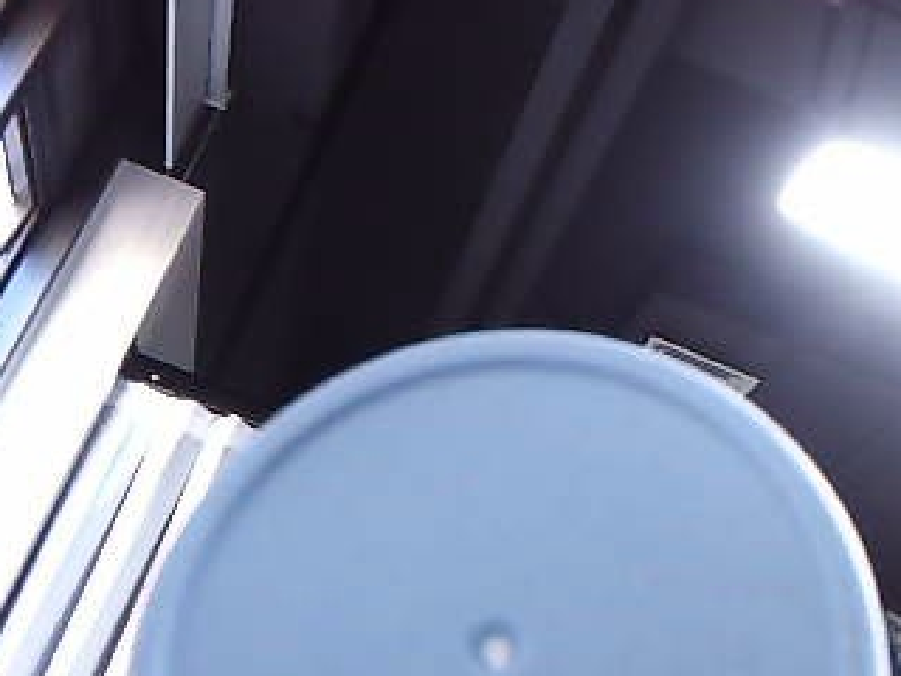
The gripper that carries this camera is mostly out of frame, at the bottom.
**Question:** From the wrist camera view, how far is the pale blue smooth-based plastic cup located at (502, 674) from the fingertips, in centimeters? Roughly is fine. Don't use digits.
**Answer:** four centimetres

